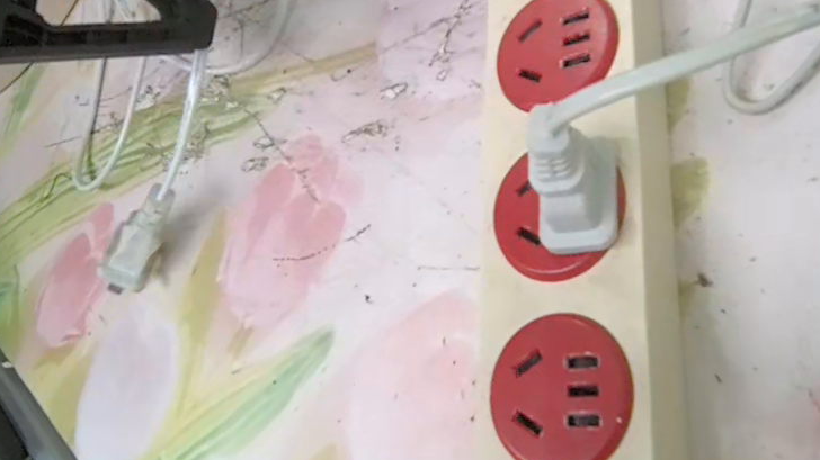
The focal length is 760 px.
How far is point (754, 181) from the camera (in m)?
0.206
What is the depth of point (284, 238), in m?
0.295
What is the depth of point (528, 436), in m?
0.185
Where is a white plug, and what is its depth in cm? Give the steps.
Location: (573, 192)
Opposite edges: (571, 125), (582, 254)
Span in pixels = √((582 - 571)² + (254 - 125)²) = 129 px
Actual span ≈ 3.1 cm
Distance = focal length × actual span / span in pixels = 760 × 3.1 / 129 = 18.3 cm
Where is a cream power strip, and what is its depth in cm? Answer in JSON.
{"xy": [647, 299], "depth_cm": 18.3}
